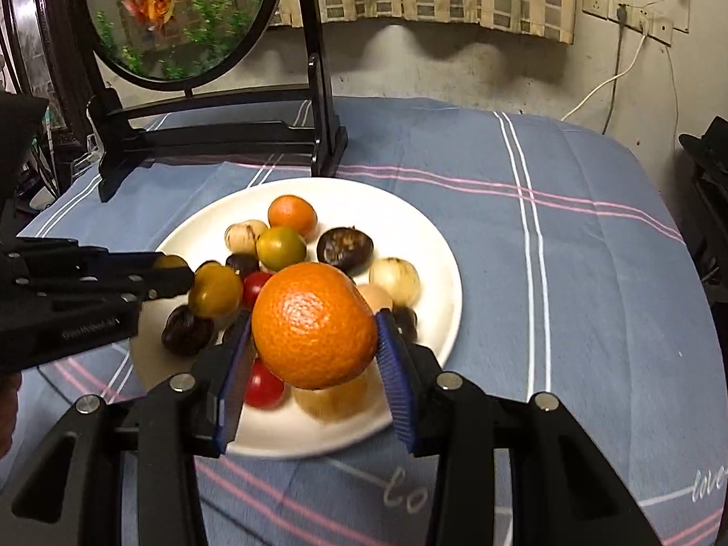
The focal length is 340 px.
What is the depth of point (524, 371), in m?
0.181
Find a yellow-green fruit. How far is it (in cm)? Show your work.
Position in the image: (216, 290)
Edge pixels: (207, 319), (226, 266)
Apparent size = √((226 - 207)² + (319 - 266)²) = 56 px
Actual size ≈ 3.9 cm
Distance from the camera = focal length · actual size / apparent size = 340 · 3.9 / 56 = 23.7 cm
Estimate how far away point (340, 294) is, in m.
0.103
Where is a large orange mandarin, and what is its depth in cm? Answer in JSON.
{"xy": [314, 341], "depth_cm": 9.5}
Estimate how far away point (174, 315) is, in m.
0.234
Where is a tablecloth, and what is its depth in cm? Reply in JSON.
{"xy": [568, 286], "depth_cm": 21.4}
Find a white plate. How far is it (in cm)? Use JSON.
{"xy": [440, 270], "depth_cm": 23.4}
